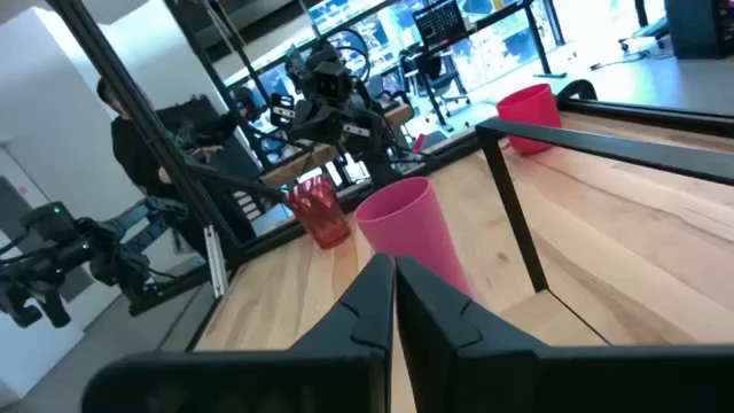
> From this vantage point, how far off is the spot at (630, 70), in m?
3.43m
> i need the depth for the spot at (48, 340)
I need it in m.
3.28m
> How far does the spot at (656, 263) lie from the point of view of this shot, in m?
0.30m
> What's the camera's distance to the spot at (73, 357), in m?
3.24m
